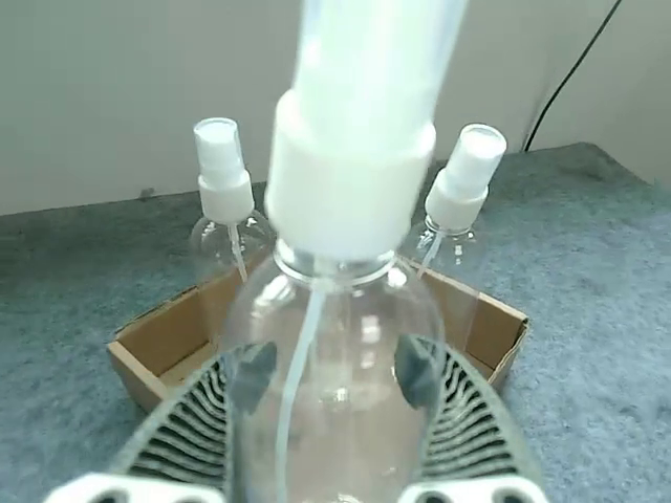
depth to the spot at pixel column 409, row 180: 8.2 cm
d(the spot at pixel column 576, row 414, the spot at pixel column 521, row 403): 2.8 cm
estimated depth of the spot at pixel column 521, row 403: 25.4 cm
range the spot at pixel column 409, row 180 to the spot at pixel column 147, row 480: 6.3 cm
